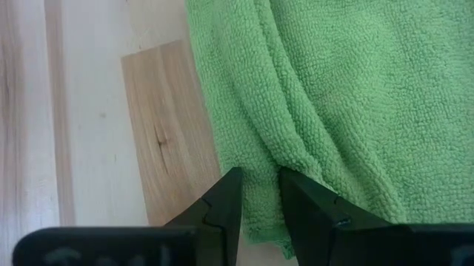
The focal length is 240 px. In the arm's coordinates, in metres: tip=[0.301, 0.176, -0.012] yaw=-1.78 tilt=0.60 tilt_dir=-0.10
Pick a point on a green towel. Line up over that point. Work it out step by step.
Green towel: at (261, 159)
Spot straight below the gripper: (259, 175)
Error right in the picture ≈ 0.001 m
Error up in the picture ≈ 0.006 m
Picture right, in the arm's axes = (cos(yaw), sin(yaw)) = (cos(-1.78), sin(-1.78)) = (-0.208, -0.978)
Picture up, in the arm's axes = (-sin(yaw), cos(yaw)) = (0.978, -0.208)
Move = error right * picture right + error up * picture up = 0.001 * (-0.208, -0.978) + 0.006 * (0.978, -0.208) = (0.006, -0.002) m
Goal = tip + move = (0.301, 0.176) + (0.006, -0.002) = (0.307, 0.174) m
Length of the move = sqrt(0.006^2 + (-0.002)^2) = 0.006 m
Lined up to begin with (within 0.02 m)? 0.006 < 0.02, so yes
